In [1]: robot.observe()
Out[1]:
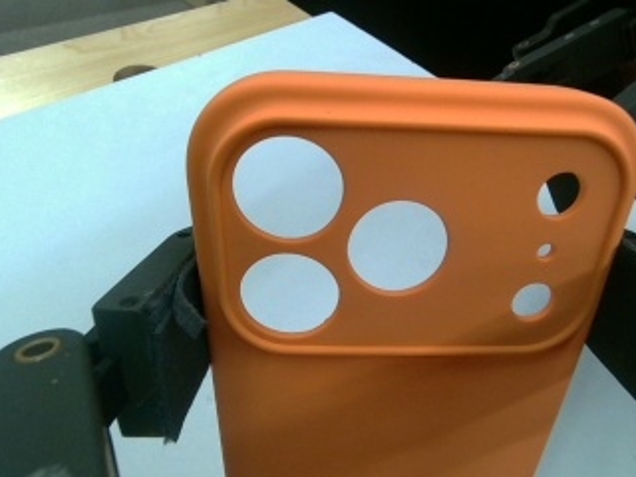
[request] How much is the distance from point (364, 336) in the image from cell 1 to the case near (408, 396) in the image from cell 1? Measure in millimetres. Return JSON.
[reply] {"estimate_mm": 16}
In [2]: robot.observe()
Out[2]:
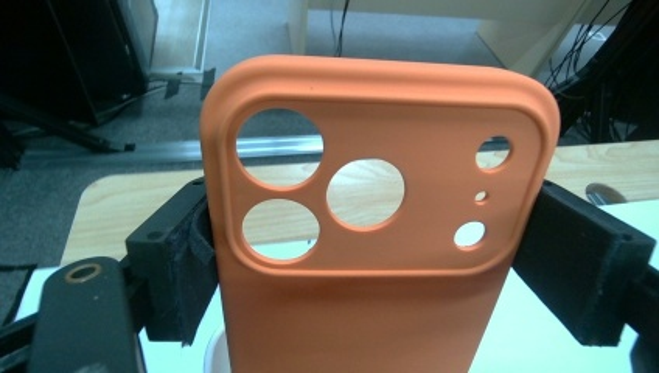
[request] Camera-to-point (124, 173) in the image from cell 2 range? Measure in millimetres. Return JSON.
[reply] {"estimate_mm": 1106}
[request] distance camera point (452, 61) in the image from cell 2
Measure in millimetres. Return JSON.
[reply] {"estimate_mm": 1826}
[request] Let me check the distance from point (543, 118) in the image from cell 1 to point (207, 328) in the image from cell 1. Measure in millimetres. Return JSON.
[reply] {"estimate_mm": 65}
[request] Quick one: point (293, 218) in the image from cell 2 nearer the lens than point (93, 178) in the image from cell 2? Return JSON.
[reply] {"estimate": true}
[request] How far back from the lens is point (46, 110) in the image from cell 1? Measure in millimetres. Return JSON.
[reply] {"estimate_mm": 333}
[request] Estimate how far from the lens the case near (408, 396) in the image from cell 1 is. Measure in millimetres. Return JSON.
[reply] {"estimate_mm": 78}
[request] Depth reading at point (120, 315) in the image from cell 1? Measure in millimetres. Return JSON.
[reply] {"estimate_mm": 66}
